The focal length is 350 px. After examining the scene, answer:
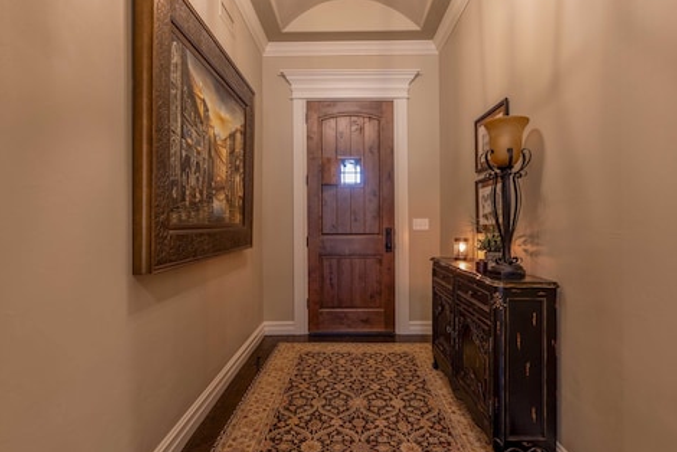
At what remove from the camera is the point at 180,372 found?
1.93m

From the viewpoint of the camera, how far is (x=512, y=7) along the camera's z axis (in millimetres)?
2111

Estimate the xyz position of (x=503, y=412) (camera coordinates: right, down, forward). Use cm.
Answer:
(78, 87, 165)

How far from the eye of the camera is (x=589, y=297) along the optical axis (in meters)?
1.46

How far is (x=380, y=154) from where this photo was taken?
3861 millimetres

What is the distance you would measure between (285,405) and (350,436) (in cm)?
54

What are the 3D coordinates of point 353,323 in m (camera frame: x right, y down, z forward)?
(0.17, 1.07, 3.90)

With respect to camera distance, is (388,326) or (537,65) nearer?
(537,65)

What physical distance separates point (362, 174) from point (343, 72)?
112 cm

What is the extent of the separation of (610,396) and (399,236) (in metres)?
2.57

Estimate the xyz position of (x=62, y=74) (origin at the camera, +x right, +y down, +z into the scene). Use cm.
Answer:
(-87, -48, 114)

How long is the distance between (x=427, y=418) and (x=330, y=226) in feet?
7.23

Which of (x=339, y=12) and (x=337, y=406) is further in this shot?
(x=339, y=12)

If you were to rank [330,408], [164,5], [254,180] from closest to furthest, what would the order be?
[164,5] < [330,408] < [254,180]

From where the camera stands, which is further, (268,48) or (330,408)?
(268,48)

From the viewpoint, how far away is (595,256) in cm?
143

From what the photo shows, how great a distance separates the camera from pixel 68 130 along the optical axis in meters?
1.16

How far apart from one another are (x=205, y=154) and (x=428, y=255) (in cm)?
259

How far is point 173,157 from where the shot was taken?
168 centimetres

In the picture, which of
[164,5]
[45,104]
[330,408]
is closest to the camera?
[45,104]

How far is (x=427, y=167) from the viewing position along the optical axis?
3835mm

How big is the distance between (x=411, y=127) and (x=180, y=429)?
3338mm

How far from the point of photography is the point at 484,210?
2.57 metres
